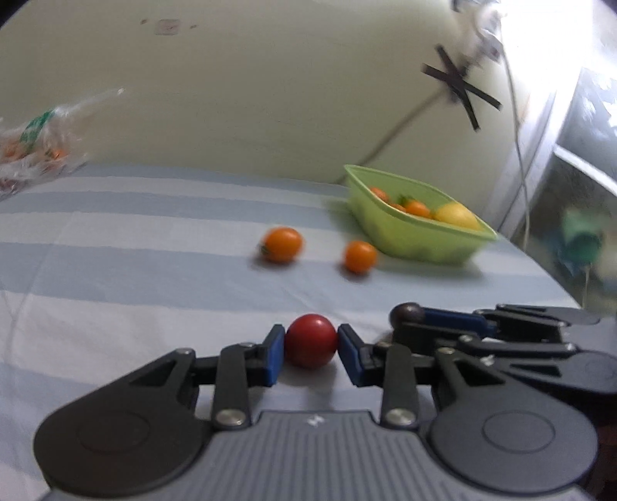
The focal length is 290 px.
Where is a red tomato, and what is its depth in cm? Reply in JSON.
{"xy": [310, 340], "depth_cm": 14.3}
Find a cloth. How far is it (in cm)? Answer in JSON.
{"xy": [154, 239], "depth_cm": 22.2}
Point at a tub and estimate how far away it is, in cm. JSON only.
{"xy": [417, 235], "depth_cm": 27.6}
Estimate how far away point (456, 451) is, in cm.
4.5
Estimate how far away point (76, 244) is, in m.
0.184
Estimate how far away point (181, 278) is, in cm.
19.4
